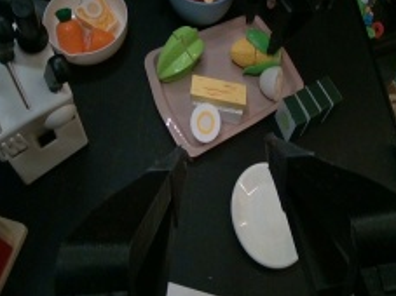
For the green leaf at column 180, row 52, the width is 5 cm.
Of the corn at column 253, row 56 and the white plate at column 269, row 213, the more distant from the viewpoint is the corn.
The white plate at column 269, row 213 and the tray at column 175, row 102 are 17 cm apart.
